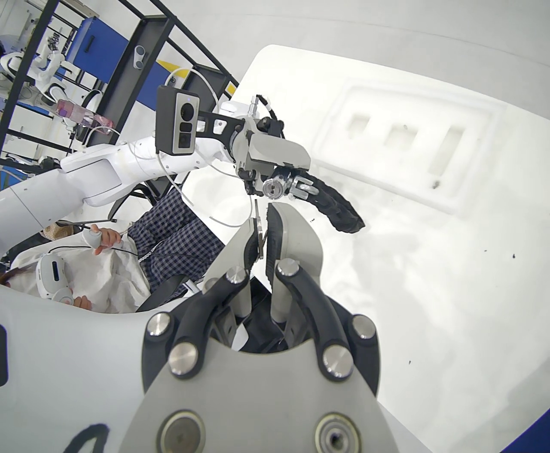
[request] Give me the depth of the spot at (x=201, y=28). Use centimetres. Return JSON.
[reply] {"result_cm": 190.4}
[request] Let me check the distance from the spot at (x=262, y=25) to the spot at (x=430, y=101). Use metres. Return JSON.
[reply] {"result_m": 1.716}
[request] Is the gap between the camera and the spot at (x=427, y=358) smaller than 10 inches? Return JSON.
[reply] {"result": false}
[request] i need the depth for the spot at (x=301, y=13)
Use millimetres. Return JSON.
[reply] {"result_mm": 1345}
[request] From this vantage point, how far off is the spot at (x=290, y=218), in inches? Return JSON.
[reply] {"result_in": 4.2}
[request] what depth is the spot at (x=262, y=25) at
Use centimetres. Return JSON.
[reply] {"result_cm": 151.0}
